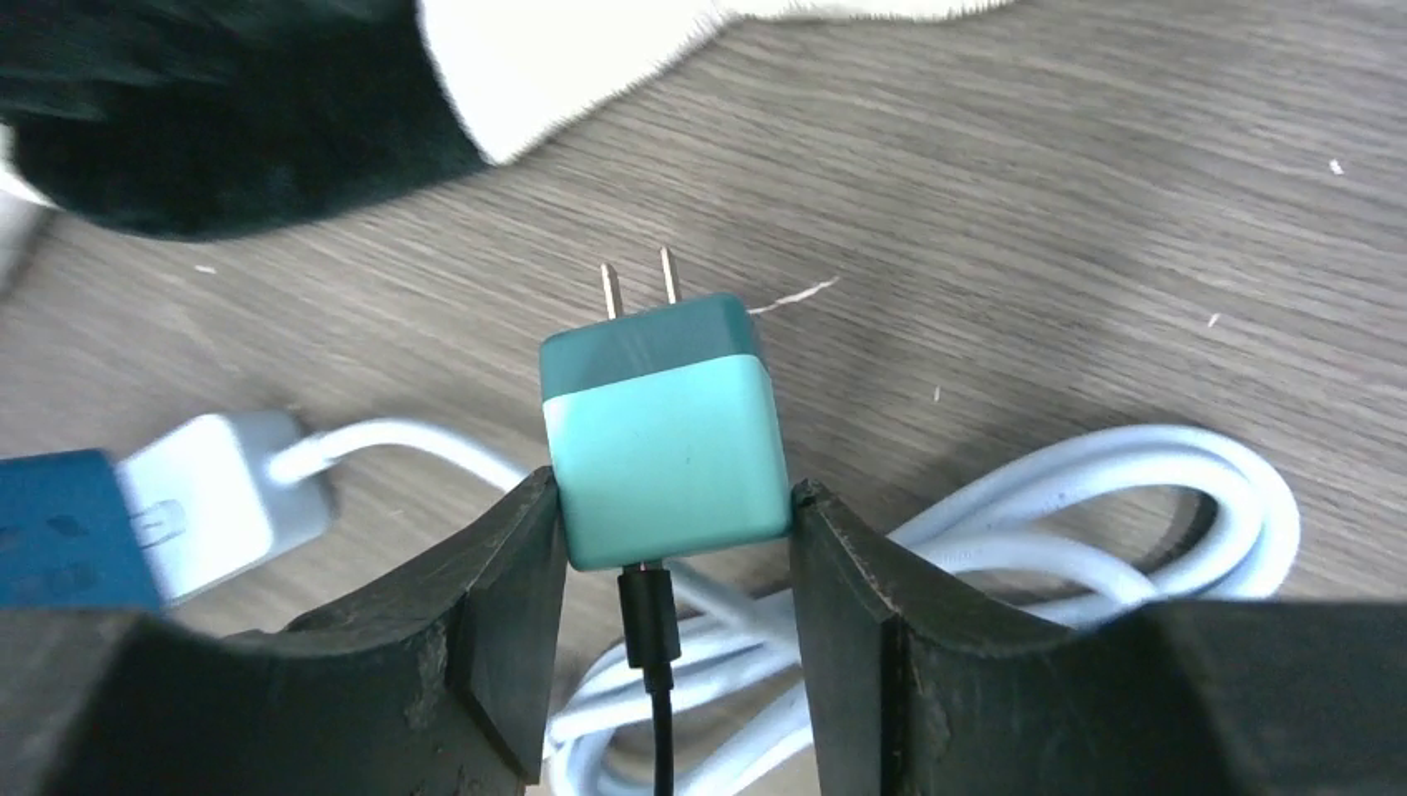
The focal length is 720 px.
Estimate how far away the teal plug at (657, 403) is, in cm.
12.8
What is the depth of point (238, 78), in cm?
19.2
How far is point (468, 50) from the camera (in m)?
0.170
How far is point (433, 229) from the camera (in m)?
0.205
